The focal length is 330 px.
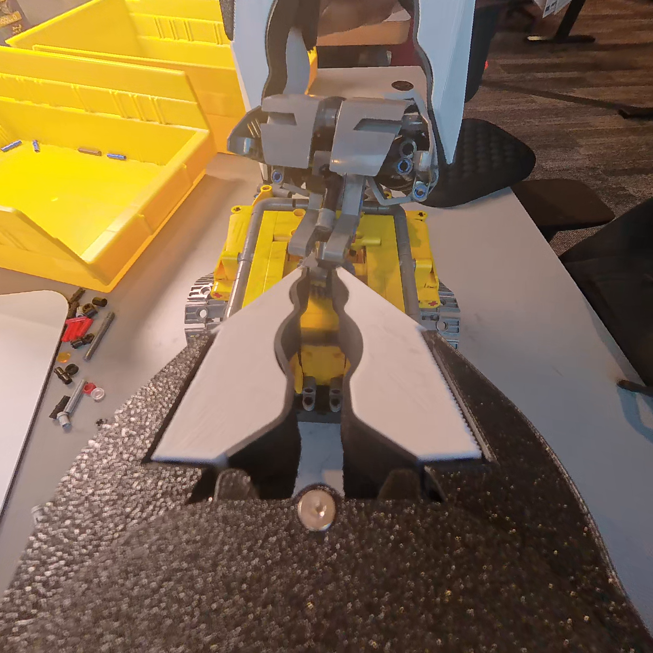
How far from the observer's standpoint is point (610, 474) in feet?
0.723

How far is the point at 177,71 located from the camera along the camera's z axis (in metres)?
0.297

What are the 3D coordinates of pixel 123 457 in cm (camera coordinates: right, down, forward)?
(-4.0, 2.5, 6.5)

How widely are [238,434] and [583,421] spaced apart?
0.266 metres

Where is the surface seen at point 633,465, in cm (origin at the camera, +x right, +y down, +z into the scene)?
(20.3, 9.1, 22.3)

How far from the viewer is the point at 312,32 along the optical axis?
16.3cm

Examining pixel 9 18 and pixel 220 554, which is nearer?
pixel 220 554

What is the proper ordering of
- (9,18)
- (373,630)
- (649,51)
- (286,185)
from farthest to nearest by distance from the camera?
(649,51) > (9,18) > (286,185) > (373,630)

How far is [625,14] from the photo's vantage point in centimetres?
283.6

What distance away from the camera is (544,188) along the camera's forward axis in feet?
1.544

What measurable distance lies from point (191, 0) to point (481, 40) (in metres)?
0.787

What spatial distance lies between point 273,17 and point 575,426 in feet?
1.000

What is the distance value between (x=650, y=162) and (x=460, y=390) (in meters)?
2.420

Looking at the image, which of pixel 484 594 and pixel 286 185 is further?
pixel 286 185

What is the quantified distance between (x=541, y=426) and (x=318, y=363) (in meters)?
0.182

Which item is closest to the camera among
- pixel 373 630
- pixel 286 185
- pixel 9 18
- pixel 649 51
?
pixel 373 630

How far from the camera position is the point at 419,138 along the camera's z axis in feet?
0.396

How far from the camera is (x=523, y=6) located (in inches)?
103.67

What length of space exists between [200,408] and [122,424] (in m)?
0.016

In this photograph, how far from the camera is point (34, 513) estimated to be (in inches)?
7.87

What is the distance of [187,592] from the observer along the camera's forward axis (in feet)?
0.151

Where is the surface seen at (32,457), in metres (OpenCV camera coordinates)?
(-0.192, 0.084, 0.219)

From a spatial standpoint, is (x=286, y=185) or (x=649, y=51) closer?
(x=286, y=185)
